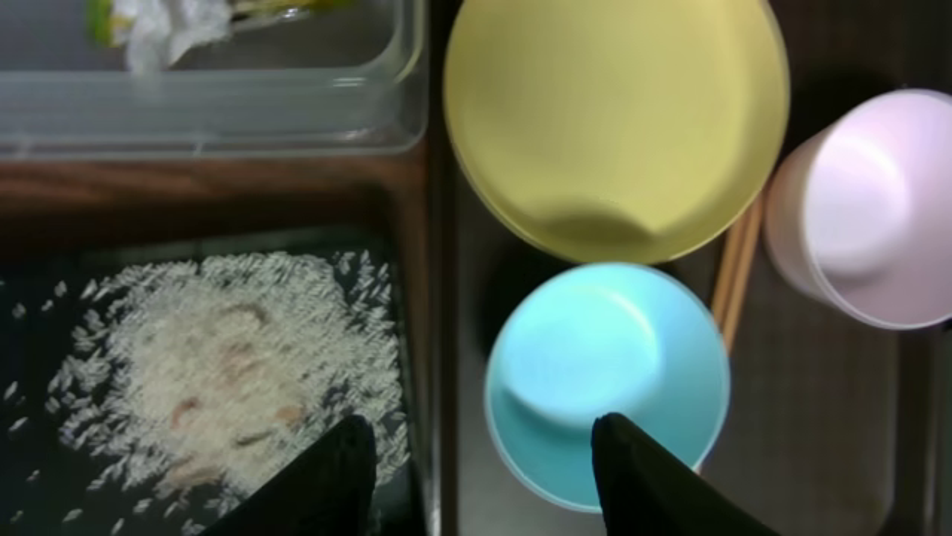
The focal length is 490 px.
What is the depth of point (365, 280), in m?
0.263
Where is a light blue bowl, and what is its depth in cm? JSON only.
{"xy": [610, 347], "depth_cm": 27.4}
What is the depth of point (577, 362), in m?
0.273
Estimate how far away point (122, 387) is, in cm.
25.0
